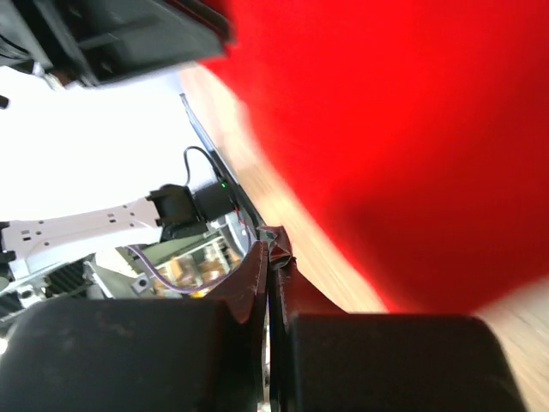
Q: Going by depth from the camera, is the red t-shirt at [412, 129] the nearer one relative to the spot at [29, 150]? Reply YES or NO.
A: YES.
Q: Say the depth of the spot at [483, 19]. Report lengths in mm. No need to be exact.
A: 77 mm.
Q: Would you say the spot at [457, 137] sits under 40 mm away from the camera? Reply YES or NO.
A: NO.
Q: Which of these two is further from the camera: the spot at [509, 47], the spot at [208, 178]?
A: The spot at [208, 178].
Q: Of the spot at [57, 293] and the spot at [410, 90], is the latter farther from the camera? Reply YES or NO.
A: NO.
